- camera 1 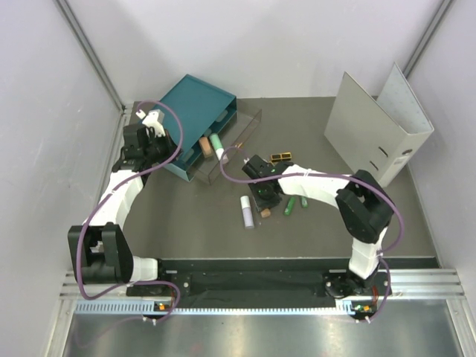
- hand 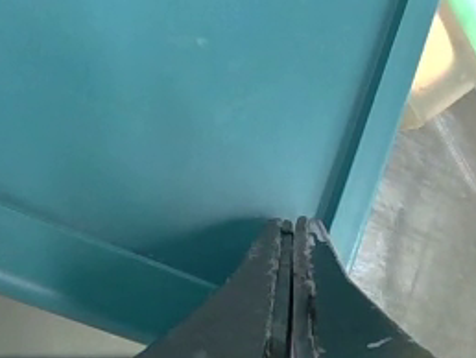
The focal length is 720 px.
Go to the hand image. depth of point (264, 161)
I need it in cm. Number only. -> 15.4
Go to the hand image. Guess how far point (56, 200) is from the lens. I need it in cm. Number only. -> 14.0
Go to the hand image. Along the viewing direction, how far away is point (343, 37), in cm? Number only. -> 16.3
